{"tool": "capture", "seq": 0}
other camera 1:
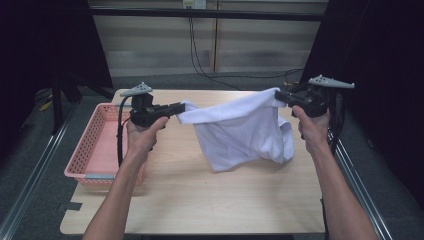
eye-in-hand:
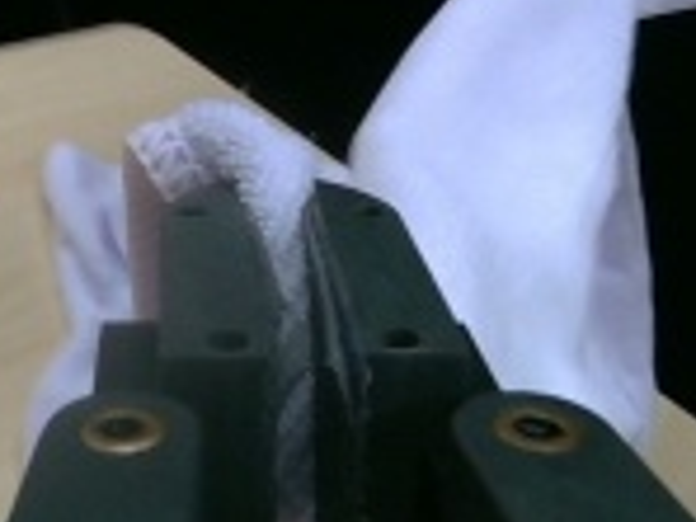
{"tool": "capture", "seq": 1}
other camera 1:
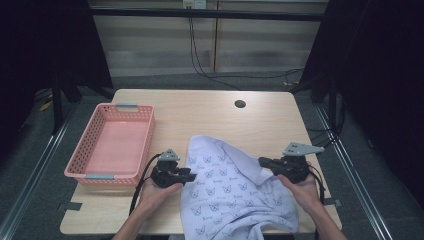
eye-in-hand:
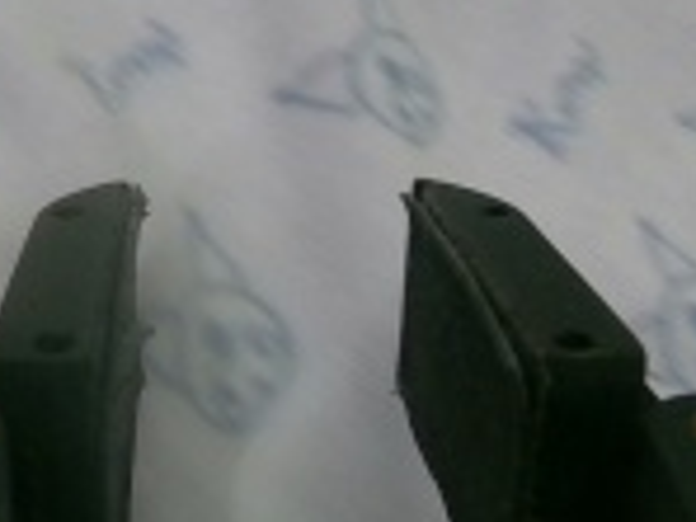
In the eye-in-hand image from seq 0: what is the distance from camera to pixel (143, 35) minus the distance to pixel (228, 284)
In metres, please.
0.582
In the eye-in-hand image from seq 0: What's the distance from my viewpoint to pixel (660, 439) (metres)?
0.559
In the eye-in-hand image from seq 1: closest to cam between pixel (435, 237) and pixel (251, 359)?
pixel (435, 237)
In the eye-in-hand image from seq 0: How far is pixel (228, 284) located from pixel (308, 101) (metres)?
1.223
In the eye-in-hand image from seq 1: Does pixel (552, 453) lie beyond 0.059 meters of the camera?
yep
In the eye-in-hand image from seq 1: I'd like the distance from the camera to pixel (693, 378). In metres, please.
0.160
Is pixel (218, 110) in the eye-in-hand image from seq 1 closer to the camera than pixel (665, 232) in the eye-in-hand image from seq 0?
yep
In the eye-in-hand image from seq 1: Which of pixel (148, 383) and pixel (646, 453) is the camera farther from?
pixel (148, 383)
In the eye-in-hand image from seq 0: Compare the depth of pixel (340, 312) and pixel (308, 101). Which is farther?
pixel (308, 101)
